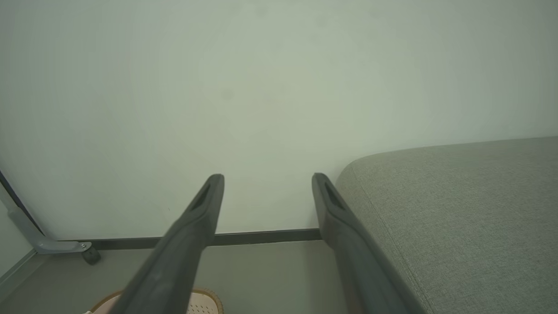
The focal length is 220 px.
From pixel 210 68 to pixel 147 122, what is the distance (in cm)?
21.4

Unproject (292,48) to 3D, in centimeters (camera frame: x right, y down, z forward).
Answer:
(2.8, -22.3, 47.0)

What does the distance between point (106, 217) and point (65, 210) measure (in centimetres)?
14.3

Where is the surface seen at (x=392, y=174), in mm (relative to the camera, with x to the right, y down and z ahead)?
(204, 31, 392)

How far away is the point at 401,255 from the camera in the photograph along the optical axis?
264mm

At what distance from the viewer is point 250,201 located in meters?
0.637

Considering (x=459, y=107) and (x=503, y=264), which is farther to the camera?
(x=459, y=107)

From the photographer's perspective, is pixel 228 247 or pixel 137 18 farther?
pixel 228 247

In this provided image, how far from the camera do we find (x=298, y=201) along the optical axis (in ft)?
2.065

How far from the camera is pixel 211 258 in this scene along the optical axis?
0.661m

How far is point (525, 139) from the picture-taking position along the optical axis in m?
0.423

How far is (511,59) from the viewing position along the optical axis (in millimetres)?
443

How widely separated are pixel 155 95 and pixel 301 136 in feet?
1.170

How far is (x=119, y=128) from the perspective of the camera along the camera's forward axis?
1.825 feet

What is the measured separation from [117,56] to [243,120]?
309 mm

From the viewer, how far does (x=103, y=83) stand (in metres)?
0.513

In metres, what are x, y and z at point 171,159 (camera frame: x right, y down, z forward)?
(-0.287, 0.008, 0.588)

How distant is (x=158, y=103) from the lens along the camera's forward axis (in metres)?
0.527

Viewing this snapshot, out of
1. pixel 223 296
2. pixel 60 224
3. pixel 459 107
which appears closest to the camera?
pixel 459 107

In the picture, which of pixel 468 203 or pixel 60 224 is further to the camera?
pixel 60 224

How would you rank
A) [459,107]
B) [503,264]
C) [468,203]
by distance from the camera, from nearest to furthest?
[503,264]
[468,203]
[459,107]

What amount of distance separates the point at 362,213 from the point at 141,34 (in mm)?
566

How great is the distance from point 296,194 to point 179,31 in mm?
474
